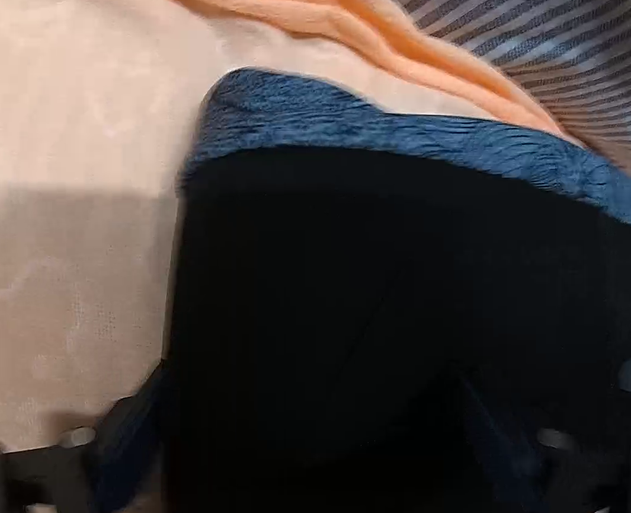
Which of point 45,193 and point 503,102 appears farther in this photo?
point 503,102

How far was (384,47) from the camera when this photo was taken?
0.571 feet

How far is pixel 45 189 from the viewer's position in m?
0.097

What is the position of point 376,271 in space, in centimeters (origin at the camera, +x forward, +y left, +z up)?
(10.0, -1.7, -0.4)

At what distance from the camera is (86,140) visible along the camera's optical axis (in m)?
0.105

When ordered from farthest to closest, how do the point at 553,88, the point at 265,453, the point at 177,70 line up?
the point at 553,88, the point at 177,70, the point at 265,453

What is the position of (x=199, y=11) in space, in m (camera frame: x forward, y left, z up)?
(0.126, 0.050, 0.107)

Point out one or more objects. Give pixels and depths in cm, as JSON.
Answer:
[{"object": "black pants", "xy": [402, 302], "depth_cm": 10.2}]

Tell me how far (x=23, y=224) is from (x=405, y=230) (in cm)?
12.5

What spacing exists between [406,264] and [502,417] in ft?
0.166

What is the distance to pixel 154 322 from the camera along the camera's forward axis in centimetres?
11.5

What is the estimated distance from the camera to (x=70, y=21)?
9.6 cm

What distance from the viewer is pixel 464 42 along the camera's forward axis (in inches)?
7.11

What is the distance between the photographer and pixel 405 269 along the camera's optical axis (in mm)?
102

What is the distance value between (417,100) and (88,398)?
211 millimetres

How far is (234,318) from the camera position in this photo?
93mm

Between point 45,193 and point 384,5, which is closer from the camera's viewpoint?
point 45,193

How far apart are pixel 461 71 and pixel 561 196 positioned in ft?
0.386
